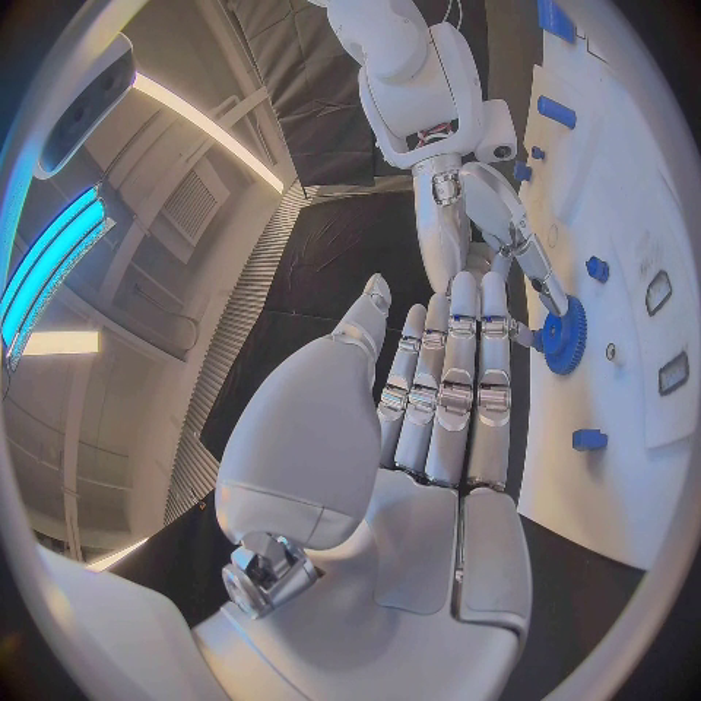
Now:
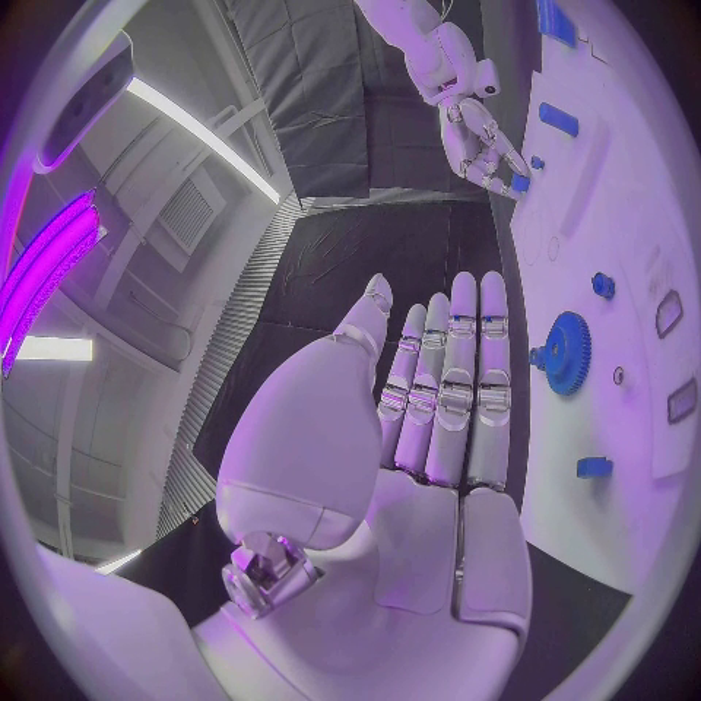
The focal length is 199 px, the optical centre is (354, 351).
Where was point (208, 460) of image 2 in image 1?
[215, 447]
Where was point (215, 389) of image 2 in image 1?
[221, 377]
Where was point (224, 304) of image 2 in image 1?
[229, 293]
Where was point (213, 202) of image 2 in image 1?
[217, 192]
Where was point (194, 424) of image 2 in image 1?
[201, 412]
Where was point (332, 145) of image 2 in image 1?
[336, 133]
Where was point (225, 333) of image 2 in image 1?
[231, 322]
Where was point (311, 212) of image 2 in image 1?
[316, 200]
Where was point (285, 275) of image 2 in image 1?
[290, 263]
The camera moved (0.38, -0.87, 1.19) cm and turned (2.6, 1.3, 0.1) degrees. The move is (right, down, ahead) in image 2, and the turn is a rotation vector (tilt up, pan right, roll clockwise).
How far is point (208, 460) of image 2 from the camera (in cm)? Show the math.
In image 1: (215, 447)
Lens distortion: too large to triangulate
Estimated depth ≈ 79.8 cm
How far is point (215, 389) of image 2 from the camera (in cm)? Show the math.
In image 1: (221, 377)
Lens distortion: too large to triangulate
Estimated depth ≈ 110.7 cm
